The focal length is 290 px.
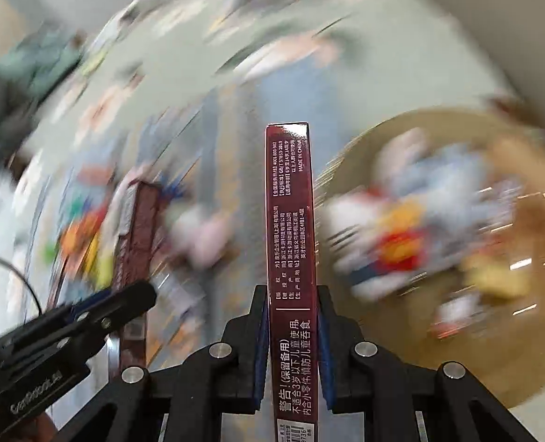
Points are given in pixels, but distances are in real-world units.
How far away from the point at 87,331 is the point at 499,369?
1.015ft

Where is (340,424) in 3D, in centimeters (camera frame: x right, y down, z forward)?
(5.9, 18.8, 21.2)

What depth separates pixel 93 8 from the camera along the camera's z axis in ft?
3.32

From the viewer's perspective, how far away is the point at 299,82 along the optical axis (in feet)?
1.28

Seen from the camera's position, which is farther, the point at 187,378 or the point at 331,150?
the point at 331,150

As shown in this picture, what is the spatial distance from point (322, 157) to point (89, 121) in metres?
0.60

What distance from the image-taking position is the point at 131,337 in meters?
0.15

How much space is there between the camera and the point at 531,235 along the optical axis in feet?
0.66

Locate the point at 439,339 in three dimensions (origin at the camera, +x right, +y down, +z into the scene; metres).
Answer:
(0.145, 0.105, 0.207)

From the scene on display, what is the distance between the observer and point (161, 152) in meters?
0.43

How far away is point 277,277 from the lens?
10.6cm

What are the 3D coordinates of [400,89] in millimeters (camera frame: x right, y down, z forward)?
(171, -178, 332)

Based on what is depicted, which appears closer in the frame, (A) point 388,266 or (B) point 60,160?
(A) point 388,266

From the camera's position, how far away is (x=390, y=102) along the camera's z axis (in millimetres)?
329

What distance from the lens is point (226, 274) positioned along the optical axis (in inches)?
12.29

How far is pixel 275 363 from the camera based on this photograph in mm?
101

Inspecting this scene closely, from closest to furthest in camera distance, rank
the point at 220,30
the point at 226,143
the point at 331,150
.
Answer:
1. the point at 331,150
2. the point at 226,143
3. the point at 220,30

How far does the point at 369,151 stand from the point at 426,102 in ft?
0.51

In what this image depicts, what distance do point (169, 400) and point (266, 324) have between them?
4.6 centimetres

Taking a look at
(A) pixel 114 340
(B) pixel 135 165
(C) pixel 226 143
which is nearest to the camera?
(A) pixel 114 340

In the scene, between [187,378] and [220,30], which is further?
[220,30]

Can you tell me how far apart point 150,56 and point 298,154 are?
0.73 meters

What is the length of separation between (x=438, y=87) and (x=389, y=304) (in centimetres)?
29.4
